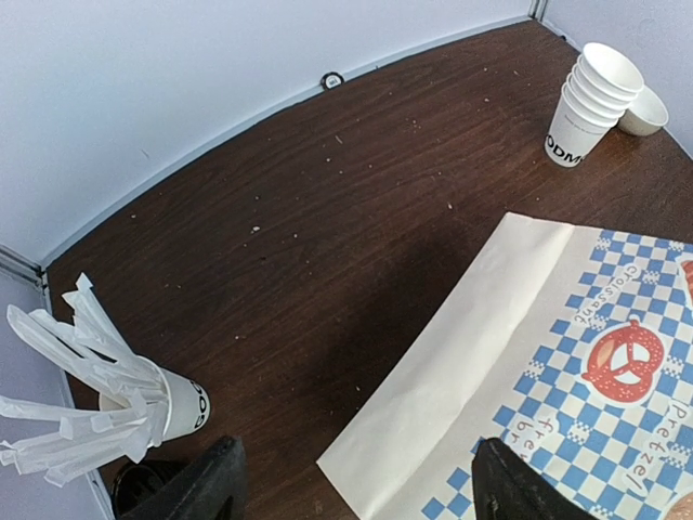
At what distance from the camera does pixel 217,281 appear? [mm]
437mm
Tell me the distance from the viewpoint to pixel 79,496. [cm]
34.1cm
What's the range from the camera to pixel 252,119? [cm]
53.9cm
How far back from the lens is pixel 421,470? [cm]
19.3cm
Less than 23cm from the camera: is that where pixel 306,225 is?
no
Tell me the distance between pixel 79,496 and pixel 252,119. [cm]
63.5cm
